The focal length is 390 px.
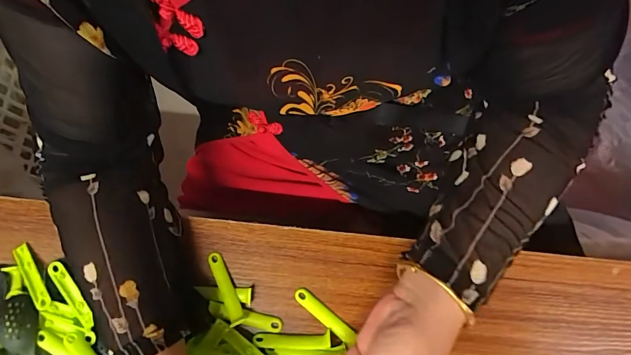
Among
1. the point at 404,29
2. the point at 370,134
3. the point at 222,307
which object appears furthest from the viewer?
the point at 370,134

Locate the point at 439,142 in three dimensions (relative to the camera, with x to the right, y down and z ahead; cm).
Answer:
(15.5, -4.4, 49.5)

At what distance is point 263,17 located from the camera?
0.270 meters

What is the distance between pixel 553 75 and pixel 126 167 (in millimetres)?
365

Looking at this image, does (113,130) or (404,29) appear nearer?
(404,29)

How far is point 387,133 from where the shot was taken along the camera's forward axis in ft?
1.463

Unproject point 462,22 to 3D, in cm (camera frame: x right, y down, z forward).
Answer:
(9.4, -10.0, 25.3)

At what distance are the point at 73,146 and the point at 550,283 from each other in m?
0.484

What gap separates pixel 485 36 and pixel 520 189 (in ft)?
0.393

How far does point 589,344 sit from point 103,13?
1.725ft

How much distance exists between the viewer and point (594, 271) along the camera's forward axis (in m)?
0.418

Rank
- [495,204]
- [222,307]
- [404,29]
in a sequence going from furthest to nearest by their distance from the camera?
[222,307]
[495,204]
[404,29]

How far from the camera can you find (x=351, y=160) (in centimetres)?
47.1

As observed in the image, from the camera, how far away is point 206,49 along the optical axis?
0.296 m

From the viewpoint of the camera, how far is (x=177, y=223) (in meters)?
0.394

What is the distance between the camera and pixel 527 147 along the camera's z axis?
12.42 inches

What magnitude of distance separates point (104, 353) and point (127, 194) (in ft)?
0.525

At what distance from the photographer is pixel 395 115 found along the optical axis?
42.6 cm

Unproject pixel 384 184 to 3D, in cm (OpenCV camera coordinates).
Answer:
(8.3, 0.8, 48.0)

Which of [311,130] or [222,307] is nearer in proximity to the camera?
[222,307]

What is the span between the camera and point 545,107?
1.047 ft

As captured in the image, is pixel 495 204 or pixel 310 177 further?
pixel 310 177

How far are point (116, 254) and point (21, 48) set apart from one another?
175 millimetres
